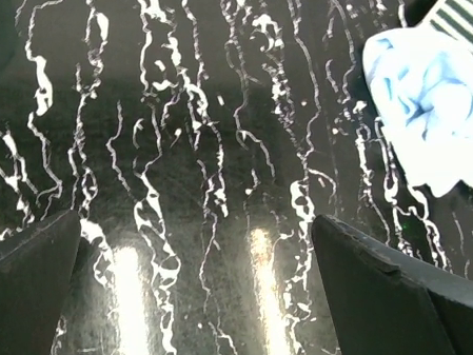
Operator: what sideways move puts the gripper in line with the blue towel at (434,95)?
Robot: Something like 0.263 m right.
